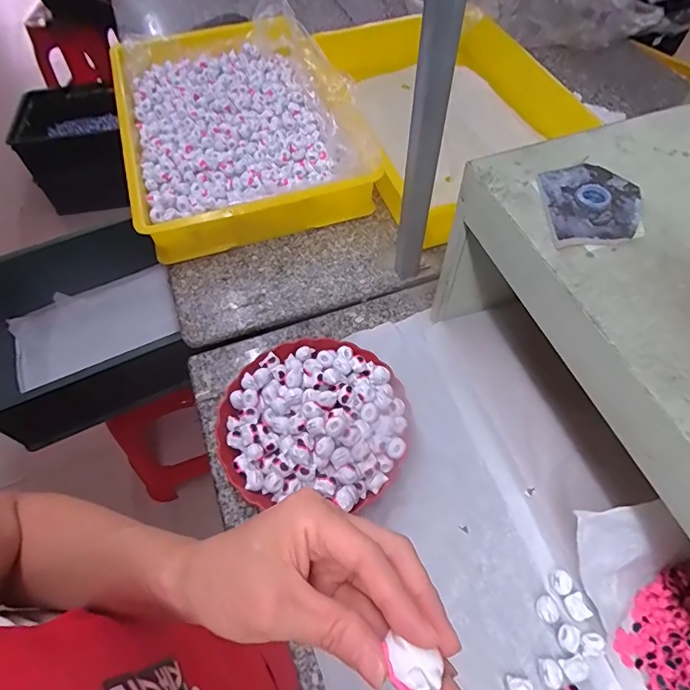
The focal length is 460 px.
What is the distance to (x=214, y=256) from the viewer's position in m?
0.804

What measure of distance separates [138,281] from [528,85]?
998mm

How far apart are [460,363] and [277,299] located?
307 mm

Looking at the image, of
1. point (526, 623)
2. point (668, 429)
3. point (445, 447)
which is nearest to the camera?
point (668, 429)

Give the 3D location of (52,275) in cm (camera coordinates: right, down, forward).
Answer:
(-65.0, -15.3, 101.4)

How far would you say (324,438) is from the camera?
1.812 feet

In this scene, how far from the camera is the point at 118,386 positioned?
0.846 meters

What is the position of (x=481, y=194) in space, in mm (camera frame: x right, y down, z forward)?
(140, -154, 475)

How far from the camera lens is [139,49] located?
1.008 meters

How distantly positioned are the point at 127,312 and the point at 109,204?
134.2 centimetres

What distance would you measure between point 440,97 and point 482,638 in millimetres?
596

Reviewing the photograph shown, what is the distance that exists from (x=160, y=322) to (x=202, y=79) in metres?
0.555

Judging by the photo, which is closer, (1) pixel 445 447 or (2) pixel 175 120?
(1) pixel 445 447

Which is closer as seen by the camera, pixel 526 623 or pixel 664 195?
pixel 664 195

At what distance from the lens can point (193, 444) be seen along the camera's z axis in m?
1.192

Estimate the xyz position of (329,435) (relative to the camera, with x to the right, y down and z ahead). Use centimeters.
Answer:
(-1.9, 10.9, 55.5)

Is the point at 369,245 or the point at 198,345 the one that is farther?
the point at 369,245

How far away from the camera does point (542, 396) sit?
61.5 cm

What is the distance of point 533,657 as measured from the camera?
490 mm

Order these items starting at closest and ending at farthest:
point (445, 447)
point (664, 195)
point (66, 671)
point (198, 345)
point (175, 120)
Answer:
point (66, 671), point (664, 195), point (445, 447), point (198, 345), point (175, 120)

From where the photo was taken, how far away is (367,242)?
819 millimetres

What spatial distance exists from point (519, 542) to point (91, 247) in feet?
3.262

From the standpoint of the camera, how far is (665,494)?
34.6 cm
